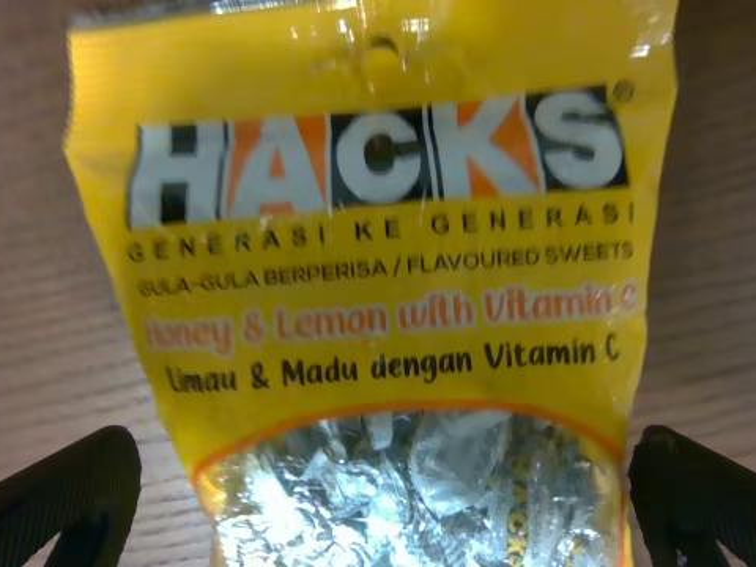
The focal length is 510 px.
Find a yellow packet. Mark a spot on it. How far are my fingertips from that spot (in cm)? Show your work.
Where the fingertips would meet: pixel (380, 469), depth ≈ 9.5 cm
Yellow packet: pixel (366, 166), depth ≈ 8.9 cm
Ahead = object depth − fingertip depth = 8.9 − 9.5 = -0.6 cm
Right of the fingertips ≈ -0.2 cm
Down from the fingertips ≈ -5.5 cm
Distance = √(ahead² + right² + down²) = √((-0.6)² + (-0.2)² + (-5.5)²) = 5.5 cm
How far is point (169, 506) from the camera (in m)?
0.131
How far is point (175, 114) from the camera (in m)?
0.094
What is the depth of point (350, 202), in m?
0.087
